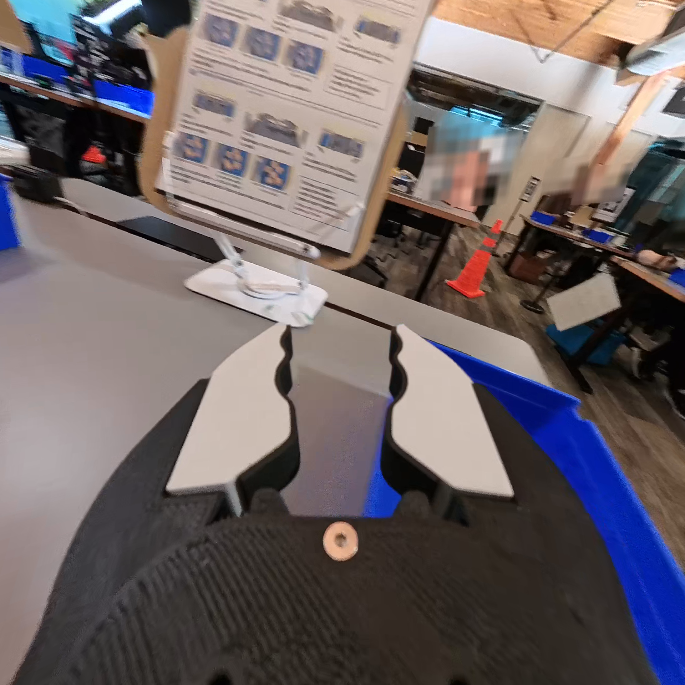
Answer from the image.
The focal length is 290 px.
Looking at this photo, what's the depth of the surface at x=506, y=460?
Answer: 69 millimetres or so.
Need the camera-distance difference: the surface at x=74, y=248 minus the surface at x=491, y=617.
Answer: by 456 millimetres
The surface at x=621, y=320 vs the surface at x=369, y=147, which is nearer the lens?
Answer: Closer: the surface at x=369, y=147
